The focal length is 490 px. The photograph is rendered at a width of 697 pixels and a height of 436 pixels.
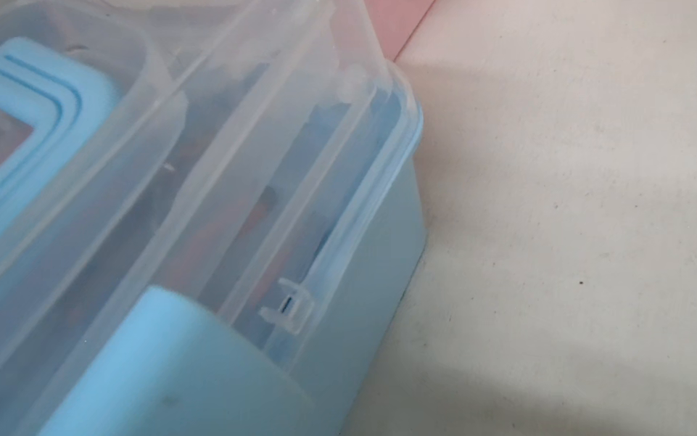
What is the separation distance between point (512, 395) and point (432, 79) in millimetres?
193

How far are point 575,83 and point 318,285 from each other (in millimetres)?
212

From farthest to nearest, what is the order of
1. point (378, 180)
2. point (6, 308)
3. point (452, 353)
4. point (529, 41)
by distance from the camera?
point (529, 41), point (452, 353), point (378, 180), point (6, 308)

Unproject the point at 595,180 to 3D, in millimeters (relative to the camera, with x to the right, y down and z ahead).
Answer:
(124, -18, 225)

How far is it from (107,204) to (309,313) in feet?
0.176

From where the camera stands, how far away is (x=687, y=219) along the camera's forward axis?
0.198 m

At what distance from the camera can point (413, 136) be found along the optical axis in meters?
0.171

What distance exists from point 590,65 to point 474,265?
15.4 centimetres

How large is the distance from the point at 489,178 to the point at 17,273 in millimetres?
194

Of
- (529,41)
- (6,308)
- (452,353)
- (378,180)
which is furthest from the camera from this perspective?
(529,41)

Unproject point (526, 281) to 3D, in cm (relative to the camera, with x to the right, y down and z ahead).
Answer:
(7.9, 2.6, 20.2)

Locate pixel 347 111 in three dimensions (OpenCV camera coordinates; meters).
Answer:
(0.001, -0.030, 0.153)

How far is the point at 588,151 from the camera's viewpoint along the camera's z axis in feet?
0.780

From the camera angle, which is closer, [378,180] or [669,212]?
[378,180]

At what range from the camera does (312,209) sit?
5.66 inches

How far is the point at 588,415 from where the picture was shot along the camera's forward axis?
6.45 inches

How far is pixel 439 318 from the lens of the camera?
0.667ft

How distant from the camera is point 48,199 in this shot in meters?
0.123

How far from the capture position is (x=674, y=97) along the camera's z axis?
0.806 ft

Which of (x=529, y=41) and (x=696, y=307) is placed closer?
(x=696, y=307)

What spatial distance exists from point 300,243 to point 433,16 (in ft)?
0.869

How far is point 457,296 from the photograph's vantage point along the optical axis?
207mm
